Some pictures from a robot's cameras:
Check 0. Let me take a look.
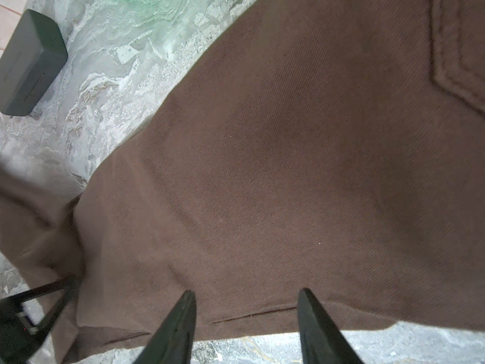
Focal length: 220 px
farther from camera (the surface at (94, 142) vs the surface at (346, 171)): the surface at (94, 142)
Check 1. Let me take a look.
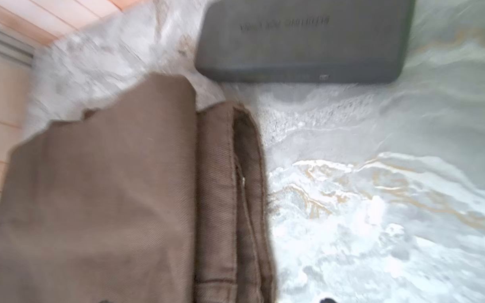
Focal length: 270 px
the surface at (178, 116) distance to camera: 0.19m
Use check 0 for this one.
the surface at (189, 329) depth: 0.08m
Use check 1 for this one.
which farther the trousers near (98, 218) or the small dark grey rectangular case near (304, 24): the trousers
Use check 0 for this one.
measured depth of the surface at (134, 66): 0.26m
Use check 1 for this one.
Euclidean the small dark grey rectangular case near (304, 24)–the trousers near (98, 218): 0.23m
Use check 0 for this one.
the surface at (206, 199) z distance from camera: 0.18m
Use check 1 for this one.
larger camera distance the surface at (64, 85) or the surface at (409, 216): the surface at (64, 85)
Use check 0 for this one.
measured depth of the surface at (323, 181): 0.13m
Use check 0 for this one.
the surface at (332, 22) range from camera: 0.11m
